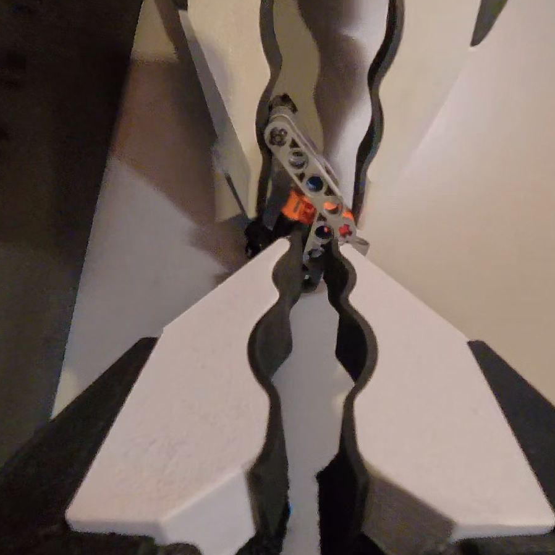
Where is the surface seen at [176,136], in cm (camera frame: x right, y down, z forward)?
(-3.4, -4.9, 17.8)

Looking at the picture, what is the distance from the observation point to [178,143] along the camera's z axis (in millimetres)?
178

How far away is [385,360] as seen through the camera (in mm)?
88

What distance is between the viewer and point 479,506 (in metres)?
0.063

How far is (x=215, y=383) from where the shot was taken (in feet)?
0.277

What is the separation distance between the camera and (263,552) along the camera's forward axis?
0.174m

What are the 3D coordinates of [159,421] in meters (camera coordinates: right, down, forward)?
(-0.018, 0.022, 0.078)

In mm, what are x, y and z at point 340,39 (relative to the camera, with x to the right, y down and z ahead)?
(25, -90, 189)

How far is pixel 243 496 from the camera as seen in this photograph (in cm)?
6.9

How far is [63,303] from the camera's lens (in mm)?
163

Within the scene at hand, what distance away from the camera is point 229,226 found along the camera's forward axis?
0.590 ft

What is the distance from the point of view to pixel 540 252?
0.200 meters
